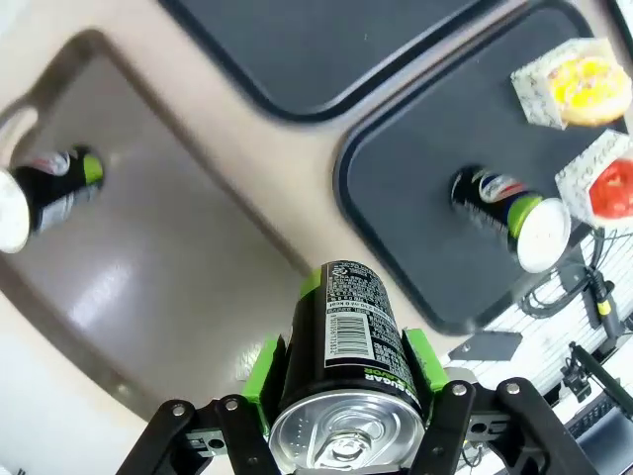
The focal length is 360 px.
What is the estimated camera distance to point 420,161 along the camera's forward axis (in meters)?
0.305

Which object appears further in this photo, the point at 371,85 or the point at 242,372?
the point at 242,372

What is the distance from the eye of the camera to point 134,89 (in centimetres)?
24.6

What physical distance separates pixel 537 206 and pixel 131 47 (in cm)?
33.6

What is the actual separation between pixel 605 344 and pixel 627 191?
0.675m

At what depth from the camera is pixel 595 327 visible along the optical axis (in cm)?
67.0

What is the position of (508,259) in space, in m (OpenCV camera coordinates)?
(0.208, 0.005, 0.364)

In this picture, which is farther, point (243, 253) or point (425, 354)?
point (243, 253)

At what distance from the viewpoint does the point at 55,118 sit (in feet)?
0.791

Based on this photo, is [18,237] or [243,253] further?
[243,253]

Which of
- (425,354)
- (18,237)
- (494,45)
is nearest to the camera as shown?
(425,354)

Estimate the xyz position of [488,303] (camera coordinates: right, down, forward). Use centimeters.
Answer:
(19.2, 5.6, 38.5)

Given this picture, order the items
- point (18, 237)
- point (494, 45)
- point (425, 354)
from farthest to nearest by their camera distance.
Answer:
1. point (494, 45)
2. point (18, 237)
3. point (425, 354)

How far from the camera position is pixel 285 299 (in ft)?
1.132

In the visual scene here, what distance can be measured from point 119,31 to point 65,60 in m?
0.053

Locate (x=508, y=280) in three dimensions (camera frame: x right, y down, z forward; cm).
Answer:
(21.5, 2.9, 37.7)

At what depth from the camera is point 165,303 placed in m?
0.331

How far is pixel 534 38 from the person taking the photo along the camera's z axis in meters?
0.261

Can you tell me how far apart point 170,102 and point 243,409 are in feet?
0.846

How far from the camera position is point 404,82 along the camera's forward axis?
0.274 metres

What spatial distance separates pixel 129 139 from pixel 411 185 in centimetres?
25.3

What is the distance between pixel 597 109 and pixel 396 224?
213 millimetres

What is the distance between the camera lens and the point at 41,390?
0.368 metres
